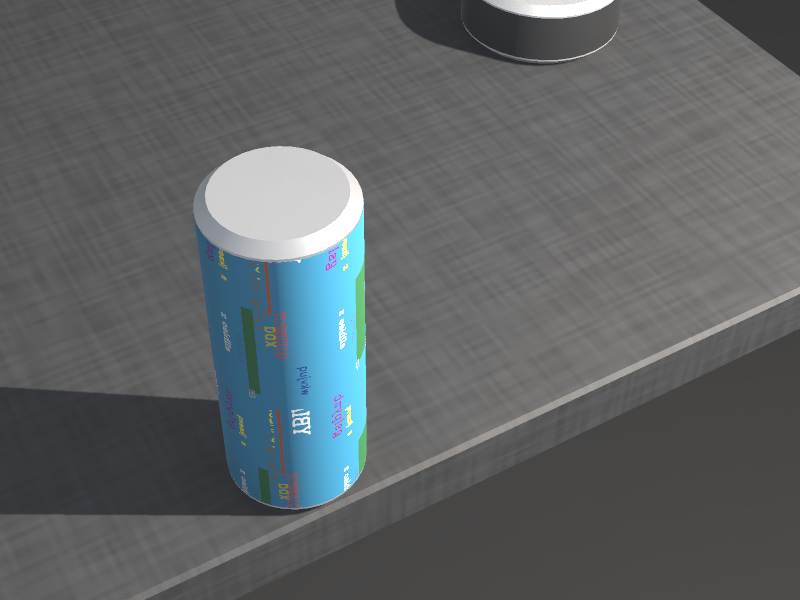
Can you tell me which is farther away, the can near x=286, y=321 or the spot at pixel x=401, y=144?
spot at pixel x=401, y=144
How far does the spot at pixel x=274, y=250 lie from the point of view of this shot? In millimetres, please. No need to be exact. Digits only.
392
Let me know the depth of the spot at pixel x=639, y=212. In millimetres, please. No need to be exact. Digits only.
605
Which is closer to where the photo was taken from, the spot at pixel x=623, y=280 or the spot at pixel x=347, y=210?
spot at pixel x=347, y=210
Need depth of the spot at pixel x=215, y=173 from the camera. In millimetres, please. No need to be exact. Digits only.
414
